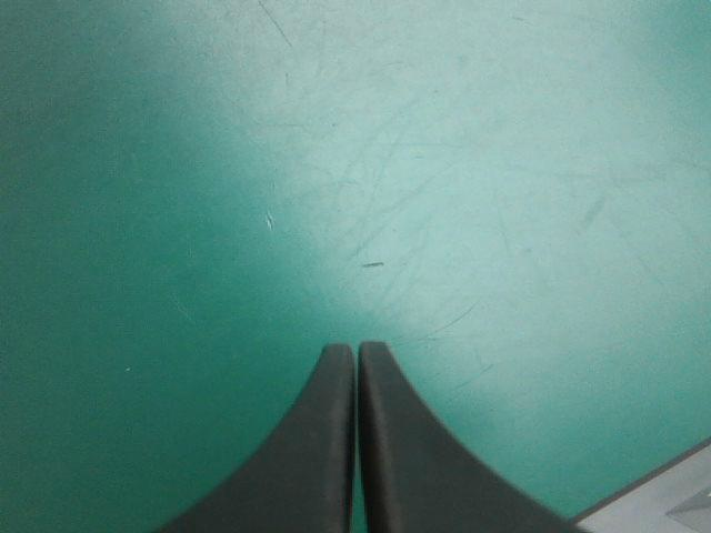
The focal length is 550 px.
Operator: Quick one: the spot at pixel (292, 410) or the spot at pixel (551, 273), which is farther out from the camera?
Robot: spot at pixel (551, 273)
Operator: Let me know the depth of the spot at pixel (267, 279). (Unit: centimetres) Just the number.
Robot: 24.5
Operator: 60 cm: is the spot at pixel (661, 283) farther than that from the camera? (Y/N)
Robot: N
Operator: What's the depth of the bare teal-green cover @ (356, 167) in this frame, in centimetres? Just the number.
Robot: 25.3
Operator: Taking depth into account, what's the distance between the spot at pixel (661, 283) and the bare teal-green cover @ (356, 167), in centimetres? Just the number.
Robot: 14.1
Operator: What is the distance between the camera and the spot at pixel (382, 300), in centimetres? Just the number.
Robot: 24.1
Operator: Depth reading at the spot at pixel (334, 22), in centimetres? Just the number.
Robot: 26.6
